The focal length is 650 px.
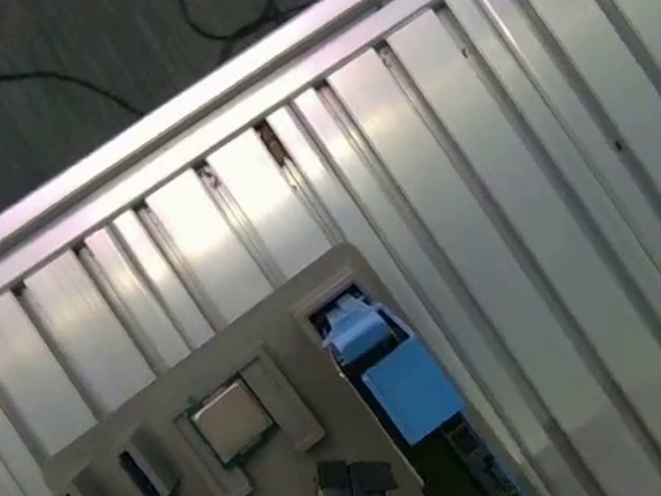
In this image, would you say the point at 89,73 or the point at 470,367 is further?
the point at 89,73

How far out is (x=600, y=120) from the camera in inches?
14.46

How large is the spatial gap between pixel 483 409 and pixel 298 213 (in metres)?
0.15

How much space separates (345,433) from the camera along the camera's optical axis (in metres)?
0.34

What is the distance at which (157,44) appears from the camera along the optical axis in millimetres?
1186

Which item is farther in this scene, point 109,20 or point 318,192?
point 109,20

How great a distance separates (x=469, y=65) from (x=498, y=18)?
32mm

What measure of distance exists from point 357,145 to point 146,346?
161 mm

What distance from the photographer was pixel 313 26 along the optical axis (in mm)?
356

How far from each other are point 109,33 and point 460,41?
3.254 ft

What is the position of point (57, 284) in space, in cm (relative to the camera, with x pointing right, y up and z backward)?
(-14.9, -2.0, -34.6)

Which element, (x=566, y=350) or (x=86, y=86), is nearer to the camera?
(x=566, y=350)

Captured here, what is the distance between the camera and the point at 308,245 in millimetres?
353

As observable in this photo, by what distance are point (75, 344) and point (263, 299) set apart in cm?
10.6

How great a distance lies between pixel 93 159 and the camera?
348mm

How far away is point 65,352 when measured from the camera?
1.137 ft

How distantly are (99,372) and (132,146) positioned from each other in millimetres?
124

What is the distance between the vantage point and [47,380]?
34.4 centimetres

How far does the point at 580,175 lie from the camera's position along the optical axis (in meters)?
0.36

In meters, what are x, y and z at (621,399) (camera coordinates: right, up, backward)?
(0.162, -0.084, -0.362)

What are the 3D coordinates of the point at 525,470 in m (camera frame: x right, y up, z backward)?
(0.106, -0.121, -0.353)
